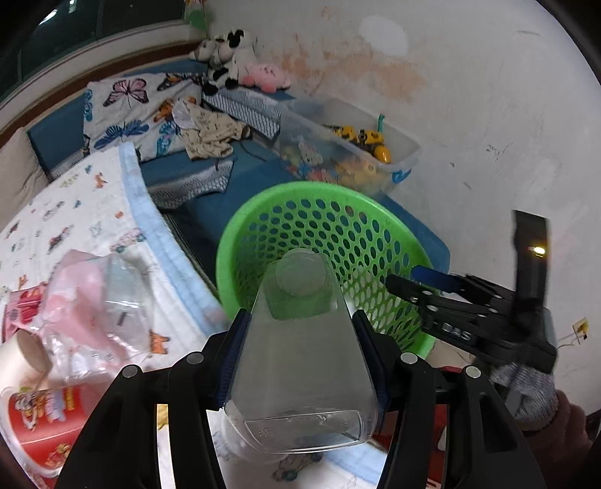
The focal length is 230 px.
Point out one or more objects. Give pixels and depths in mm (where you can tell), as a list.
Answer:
- green perforated basket [259,210]: 268 mm
- pink plastic bag [86,301]
- red printed cup [38,425]
- clear plastic bottle [300,361]
- patterned bed sheet [75,210]
- cardboard tube [26,350]

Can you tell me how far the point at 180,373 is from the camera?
6.6 cm

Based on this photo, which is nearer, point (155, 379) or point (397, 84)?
point (155, 379)

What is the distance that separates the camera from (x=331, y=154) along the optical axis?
62.2 cm

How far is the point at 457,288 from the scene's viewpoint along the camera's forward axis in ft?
0.650

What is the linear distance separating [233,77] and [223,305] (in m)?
1.081

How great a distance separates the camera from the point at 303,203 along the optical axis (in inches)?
12.64

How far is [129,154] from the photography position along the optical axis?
0.303 metres

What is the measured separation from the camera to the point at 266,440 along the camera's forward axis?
6.6 cm

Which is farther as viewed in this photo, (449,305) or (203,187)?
(203,187)

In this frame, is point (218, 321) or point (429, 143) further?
point (429, 143)

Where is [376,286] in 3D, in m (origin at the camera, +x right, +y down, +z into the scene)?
(0.128, 0.050, 0.370)

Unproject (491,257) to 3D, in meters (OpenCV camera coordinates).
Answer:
(0.725, 0.004, 0.653)

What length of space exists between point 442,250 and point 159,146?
118.0cm

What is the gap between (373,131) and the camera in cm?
67.5

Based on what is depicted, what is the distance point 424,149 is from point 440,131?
0.094 metres

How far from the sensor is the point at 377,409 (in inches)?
2.50

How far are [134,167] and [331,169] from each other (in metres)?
0.532
